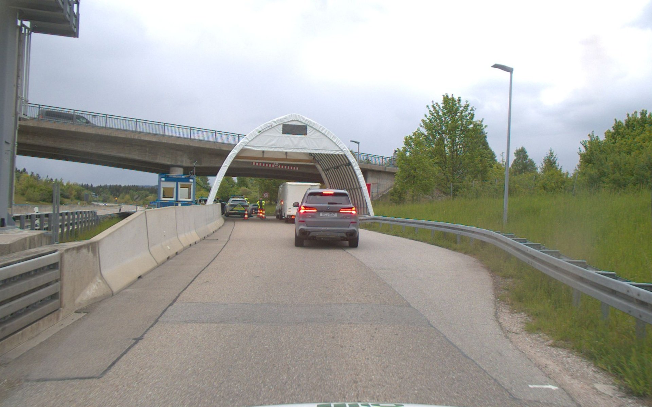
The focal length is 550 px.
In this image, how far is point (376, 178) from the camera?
66518 millimetres

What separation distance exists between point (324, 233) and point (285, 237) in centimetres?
561

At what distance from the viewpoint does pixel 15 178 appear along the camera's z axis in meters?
10.9

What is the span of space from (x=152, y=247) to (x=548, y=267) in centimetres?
796

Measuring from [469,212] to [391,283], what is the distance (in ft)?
51.6

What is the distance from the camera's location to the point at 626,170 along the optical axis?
77.9 feet

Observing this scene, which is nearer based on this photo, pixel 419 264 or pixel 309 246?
pixel 419 264

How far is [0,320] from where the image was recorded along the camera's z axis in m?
5.11

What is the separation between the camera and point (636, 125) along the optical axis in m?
32.0

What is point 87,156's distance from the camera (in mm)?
51214

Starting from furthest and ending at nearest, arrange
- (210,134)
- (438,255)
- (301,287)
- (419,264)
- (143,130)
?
(210,134) > (143,130) > (438,255) > (419,264) > (301,287)

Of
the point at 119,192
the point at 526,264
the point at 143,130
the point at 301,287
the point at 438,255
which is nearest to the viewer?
the point at 301,287

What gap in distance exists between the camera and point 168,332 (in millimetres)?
6296

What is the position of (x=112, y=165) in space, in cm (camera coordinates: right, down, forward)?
(-2301, -350, 5760)

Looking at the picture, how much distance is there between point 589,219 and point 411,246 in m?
5.39

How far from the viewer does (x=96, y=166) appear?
188 feet

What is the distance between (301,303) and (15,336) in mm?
3700

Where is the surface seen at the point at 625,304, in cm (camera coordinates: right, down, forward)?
(310, 104, 578)

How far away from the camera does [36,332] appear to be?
19.4ft

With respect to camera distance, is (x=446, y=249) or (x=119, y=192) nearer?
(x=446, y=249)

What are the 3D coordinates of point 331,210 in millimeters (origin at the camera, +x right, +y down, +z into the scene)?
(18, 286, 15962)

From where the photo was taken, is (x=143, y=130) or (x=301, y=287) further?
(x=143, y=130)

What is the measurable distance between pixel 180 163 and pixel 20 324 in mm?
47660
